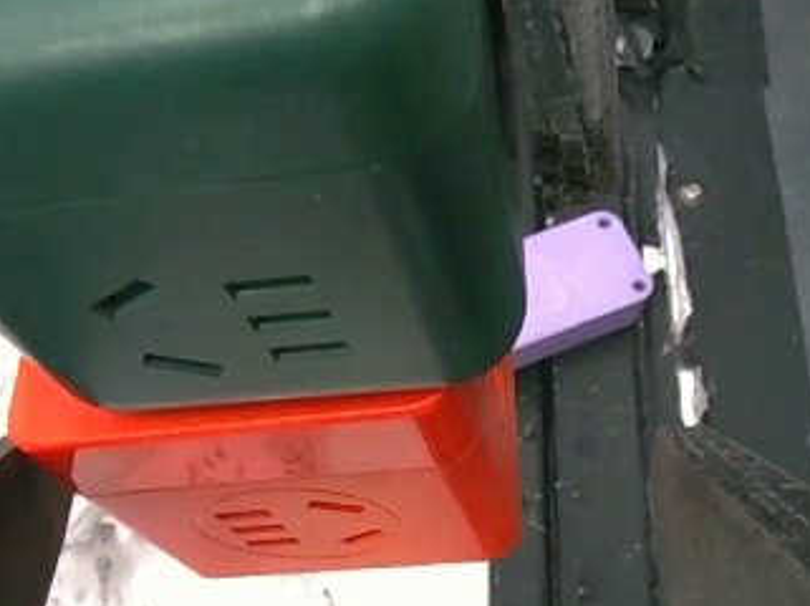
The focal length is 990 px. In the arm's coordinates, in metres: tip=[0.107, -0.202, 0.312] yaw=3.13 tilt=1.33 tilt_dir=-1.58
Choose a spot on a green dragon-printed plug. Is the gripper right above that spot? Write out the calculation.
Green dragon-printed plug: pixel (124, 26)
Going straight down, the gripper lands at: (365, 452)
Error right in the picture ≈ -0.011 m
Error up in the picture ≈ -0.002 m
Picture right, in the arm's axes = (cos(yaw), sin(yaw)) = (cos(3.13), sin(3.13)) = (-1.000, 0.012)
Picture up, in the arm's axes = (-sin(yaw), cos(yaw)) = (-0.012, -1.000)
Move = error right · picture right + error up · picture up = -0.011 · (-1.000, 0.012) + (-0.002) · (-0.012, -1.000) = (0.011, 0.002) m
Goal = tip + move = (0.107, -0.202) + (0.011, 0.002) = (0.118, -0.200) m
Distance to move = √(0.011² + 0.002²) = 0.011 m
Lined up (within 0.02 m)? 0.011 < 0.02, so yes
